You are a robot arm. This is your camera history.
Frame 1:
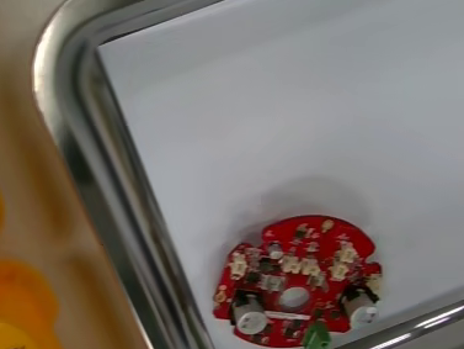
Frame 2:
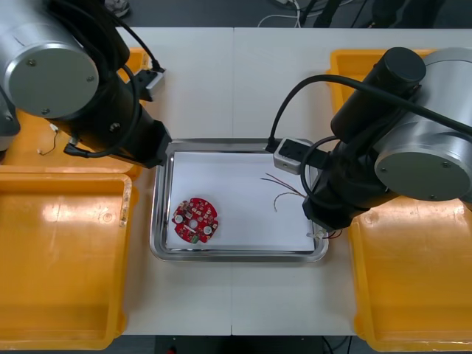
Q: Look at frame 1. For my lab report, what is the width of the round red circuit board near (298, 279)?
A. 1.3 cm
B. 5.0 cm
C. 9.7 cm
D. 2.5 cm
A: C. 9.7 cm
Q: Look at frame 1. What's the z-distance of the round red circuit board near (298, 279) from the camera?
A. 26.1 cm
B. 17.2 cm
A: A. 26.1 cm
